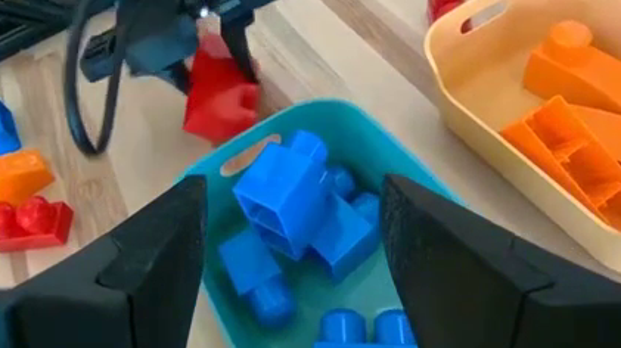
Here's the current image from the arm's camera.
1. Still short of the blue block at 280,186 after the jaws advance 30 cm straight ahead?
no
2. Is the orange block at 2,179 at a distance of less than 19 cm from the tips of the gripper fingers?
no
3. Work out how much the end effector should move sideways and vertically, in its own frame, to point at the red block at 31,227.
18.5 cm to the left, 16.0 cm down
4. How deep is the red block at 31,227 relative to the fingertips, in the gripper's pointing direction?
roughly 22.3 cm
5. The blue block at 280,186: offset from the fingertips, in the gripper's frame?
0.6 cm to the right, 7.5 cm down, 13.9 cm forward
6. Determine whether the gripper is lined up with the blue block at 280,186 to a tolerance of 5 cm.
no
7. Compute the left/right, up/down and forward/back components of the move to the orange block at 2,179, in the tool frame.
22.2 cm to the left, 13.7 cm down, 26.1 cm forward
